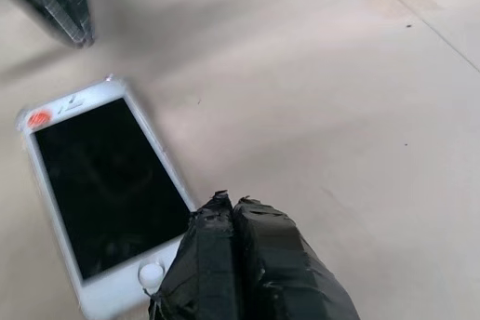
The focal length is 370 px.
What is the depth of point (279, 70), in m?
0.201
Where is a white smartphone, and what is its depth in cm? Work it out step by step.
Location: (126, 174)
Opposite edges: (52, 219), (176, 175)
Span in the image = √((176 − 52)² + (219 − 175)²) = 132 px
Real span ≈ 5.7 cm
Depth = focal length × real span / span in the image = 370 × 5.7 / 132 = 16.0 cm
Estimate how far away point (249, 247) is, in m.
0.071
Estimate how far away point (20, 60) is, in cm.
20.8
